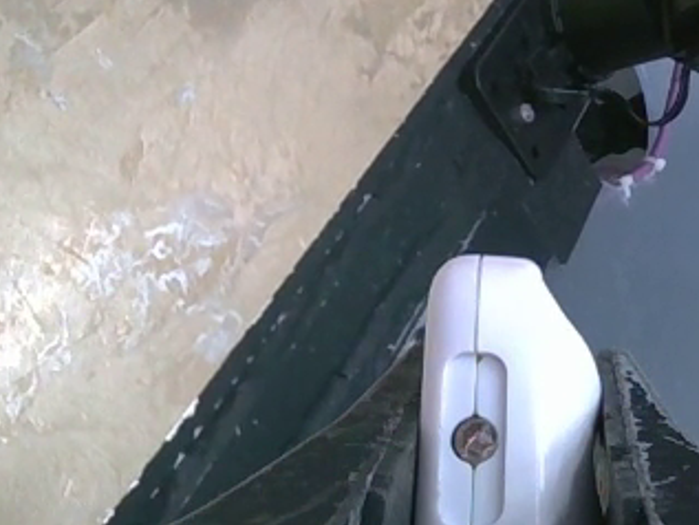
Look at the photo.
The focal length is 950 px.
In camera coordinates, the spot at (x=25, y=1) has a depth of 30.2 cm.
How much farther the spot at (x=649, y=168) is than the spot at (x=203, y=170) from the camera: 21.2 cm.
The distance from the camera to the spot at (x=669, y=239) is 56.3 cm.
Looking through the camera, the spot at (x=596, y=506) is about 8.4 cm away.
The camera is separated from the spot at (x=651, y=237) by 54.8 cm.
